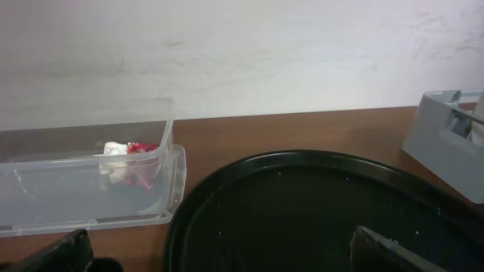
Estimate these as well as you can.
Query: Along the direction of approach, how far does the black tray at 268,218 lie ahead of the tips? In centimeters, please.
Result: 19.7
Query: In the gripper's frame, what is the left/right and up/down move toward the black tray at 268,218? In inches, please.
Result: right: 2.3, down: 6.3
